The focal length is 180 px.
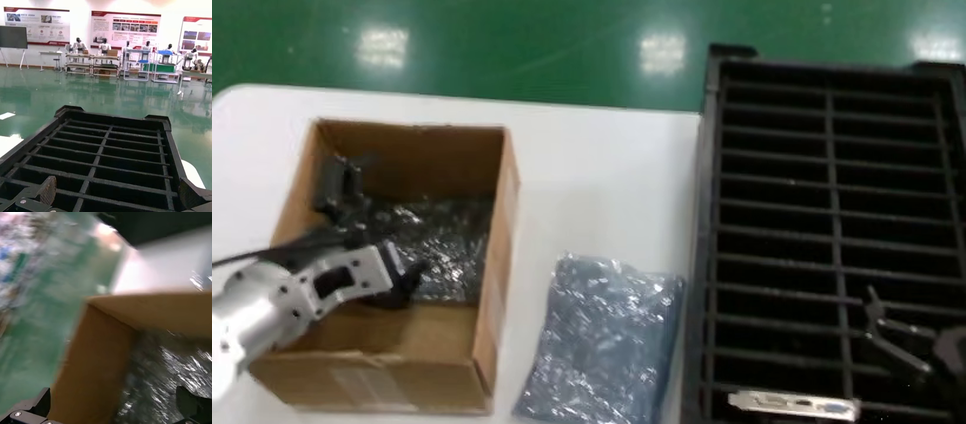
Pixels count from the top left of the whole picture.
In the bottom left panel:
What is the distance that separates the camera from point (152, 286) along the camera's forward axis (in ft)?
1.363

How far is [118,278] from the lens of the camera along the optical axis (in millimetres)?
539

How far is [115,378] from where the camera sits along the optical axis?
34.2 cm

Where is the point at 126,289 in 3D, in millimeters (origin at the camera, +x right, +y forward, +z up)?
(56, 483, 76)

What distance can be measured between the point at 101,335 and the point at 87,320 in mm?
41

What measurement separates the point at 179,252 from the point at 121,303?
0.779 feet

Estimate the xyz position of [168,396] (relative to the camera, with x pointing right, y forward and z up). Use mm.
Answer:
(100, 286, -125)

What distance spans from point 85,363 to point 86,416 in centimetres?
9.6

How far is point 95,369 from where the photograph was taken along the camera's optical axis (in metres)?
0.311

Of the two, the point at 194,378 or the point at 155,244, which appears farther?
the point at 155,244

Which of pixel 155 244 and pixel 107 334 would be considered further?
pixel 155 244

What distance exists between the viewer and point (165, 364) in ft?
1.017

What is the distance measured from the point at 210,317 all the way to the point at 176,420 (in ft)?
0.553

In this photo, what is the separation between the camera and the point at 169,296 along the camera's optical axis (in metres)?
0.180

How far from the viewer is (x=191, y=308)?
0.615 ft

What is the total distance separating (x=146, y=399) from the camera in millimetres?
306

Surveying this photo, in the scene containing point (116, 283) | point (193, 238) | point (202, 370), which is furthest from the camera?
point (116, 283)

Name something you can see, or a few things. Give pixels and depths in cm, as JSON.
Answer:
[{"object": "box", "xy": [154, 318], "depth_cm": 26.1}]
